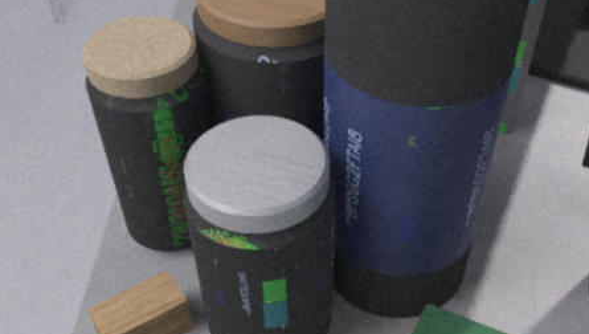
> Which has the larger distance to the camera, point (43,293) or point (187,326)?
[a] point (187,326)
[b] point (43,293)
[b] point (43,293)
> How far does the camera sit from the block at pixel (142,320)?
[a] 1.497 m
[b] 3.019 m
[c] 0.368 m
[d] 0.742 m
[c] 0.368 m
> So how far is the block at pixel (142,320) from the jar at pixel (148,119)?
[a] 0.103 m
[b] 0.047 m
[a] 0.103 m
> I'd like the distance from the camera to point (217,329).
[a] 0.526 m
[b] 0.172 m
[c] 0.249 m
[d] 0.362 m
[d] 0.362 m
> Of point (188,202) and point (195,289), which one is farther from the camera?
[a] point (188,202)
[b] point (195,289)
[b] point (195,289)
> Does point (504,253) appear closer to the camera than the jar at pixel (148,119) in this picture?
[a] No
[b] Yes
[a] No
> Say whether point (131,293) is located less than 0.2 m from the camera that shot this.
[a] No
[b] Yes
[a] No
